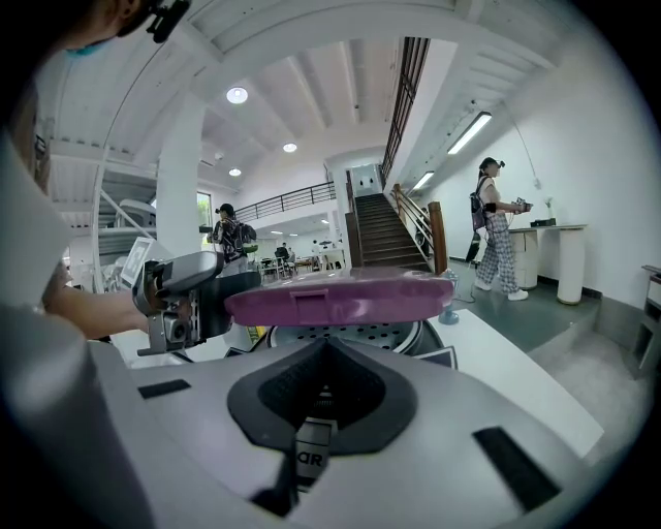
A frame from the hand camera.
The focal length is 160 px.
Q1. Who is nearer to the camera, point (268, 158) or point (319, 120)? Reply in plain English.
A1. Closer: point (319, 120)

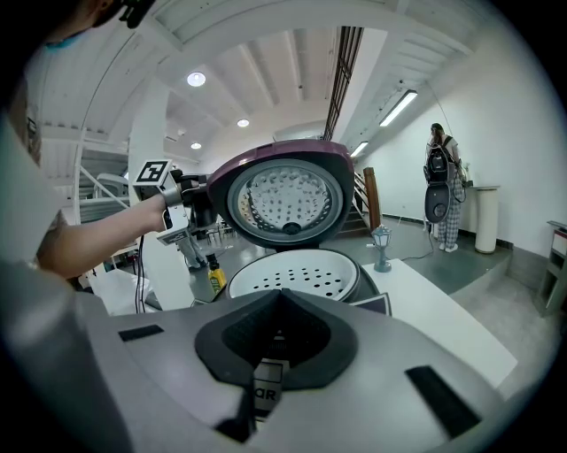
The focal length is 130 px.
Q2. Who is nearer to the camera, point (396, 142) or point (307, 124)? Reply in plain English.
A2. Closer: point (396, 142)

